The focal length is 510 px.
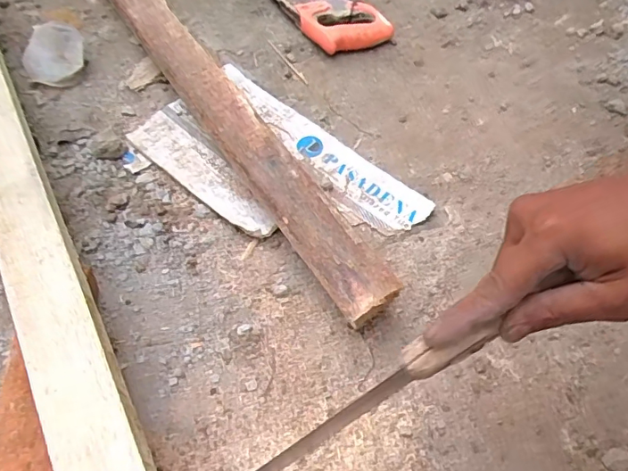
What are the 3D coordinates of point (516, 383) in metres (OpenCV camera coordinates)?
(0.191, 0.140, 0.482)

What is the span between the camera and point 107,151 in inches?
24.89

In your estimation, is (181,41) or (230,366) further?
(181,41)

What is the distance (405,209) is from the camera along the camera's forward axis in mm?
589

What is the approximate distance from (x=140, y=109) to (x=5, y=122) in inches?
7.73

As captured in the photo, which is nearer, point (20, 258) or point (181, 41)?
point (20, 258)

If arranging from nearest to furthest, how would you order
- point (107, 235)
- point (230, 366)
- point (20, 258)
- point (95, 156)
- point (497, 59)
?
1. point (20, 258)
2. point (230, 366)
3. point (107, 235)
4. point (95, 156)
5. point (497, 59)

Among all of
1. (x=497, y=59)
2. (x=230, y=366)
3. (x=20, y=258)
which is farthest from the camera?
(x=497, y=59)

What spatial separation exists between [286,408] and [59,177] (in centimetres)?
40.4

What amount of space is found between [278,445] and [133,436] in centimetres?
14.2

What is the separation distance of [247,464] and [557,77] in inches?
25.99

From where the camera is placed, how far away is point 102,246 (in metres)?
0.564

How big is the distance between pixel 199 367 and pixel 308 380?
0.347ft

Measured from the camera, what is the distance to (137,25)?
719 mm

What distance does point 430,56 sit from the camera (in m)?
0.755

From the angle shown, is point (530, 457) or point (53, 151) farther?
point (53, 151)

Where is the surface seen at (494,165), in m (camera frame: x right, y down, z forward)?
(0.226, -0.088, 0.637)

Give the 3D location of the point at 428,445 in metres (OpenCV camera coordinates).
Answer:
(0.100, 0.183, 0.444)

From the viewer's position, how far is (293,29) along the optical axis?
785mm

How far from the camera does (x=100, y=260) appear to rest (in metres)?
0.554

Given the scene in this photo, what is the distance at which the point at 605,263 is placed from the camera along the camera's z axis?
0.832 feet

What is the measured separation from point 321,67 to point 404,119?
0.157 m

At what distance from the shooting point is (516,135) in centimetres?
66.8
